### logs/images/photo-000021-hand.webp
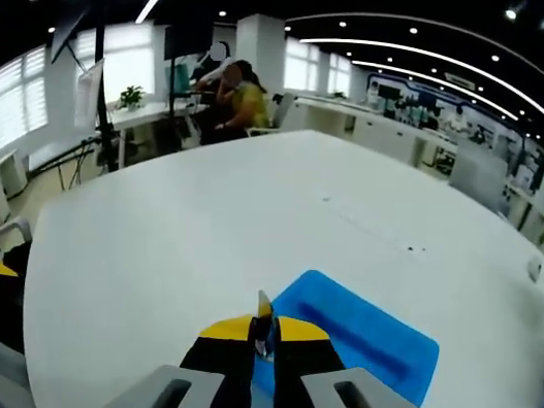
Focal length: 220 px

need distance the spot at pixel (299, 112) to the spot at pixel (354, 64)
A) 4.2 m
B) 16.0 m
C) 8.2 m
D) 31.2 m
A) 4.2 m
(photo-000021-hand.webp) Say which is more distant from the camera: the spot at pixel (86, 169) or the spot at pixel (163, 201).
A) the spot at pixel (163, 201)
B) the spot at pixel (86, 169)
B) the spot at pixel (86, 169)
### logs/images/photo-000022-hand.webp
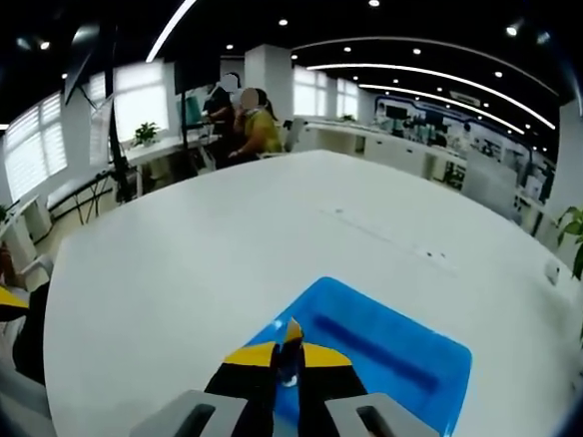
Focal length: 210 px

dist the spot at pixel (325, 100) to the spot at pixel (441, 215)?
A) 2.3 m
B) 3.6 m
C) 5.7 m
C) 5.7 m
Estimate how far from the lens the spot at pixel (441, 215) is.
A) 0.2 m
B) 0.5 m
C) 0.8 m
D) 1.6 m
B) 0.5 m
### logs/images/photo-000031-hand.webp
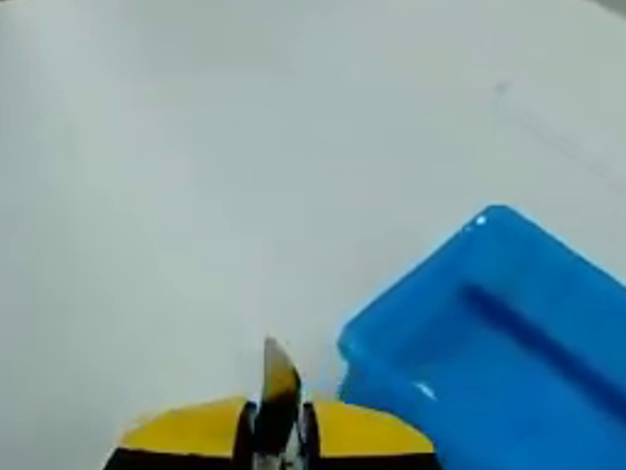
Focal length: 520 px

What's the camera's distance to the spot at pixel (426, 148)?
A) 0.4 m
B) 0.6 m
A) 0.4 m
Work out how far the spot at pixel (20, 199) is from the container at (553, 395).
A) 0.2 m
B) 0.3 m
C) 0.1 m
B) 0.3 m
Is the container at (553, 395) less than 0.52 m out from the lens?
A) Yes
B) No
A) Yes
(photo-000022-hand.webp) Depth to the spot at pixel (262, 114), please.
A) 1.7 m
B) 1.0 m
A) 1.7 m
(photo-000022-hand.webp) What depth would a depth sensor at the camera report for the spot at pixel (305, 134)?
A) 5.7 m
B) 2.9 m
B) 2.9 m
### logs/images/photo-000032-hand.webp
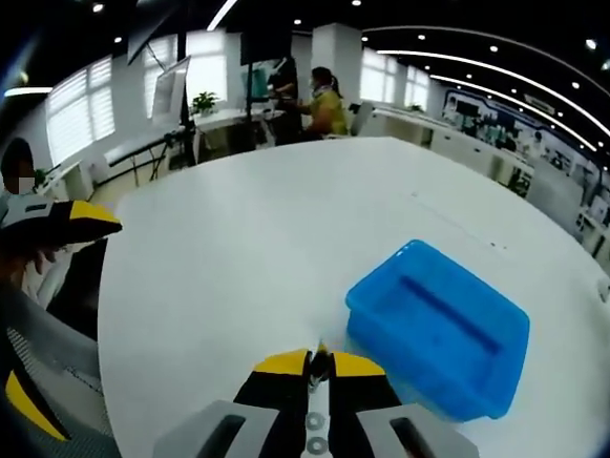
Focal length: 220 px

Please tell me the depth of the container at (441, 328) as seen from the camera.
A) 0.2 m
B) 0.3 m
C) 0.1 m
A) 0.2 m
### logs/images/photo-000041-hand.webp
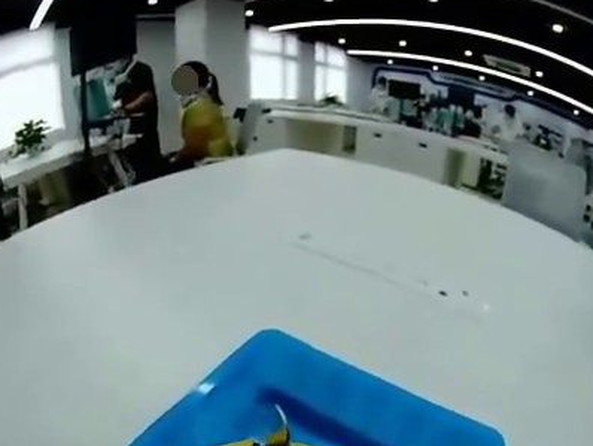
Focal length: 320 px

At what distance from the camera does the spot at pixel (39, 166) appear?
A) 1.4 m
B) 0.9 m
A) 1.4 m
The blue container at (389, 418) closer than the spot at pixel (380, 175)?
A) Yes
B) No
A) Yes
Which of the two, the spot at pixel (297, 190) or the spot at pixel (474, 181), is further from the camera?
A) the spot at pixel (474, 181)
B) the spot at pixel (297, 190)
A) the spot at pixel (474, 181)
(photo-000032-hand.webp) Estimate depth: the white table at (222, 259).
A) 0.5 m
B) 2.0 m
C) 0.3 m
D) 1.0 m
C) 0.3 m
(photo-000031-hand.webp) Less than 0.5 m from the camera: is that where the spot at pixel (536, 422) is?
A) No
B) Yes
B) Yes
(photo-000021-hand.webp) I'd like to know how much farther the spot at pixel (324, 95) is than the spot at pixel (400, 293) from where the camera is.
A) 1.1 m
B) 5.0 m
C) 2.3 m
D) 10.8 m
B) 5.0 m
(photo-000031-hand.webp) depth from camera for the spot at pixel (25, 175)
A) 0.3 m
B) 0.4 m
A) 0.3 m
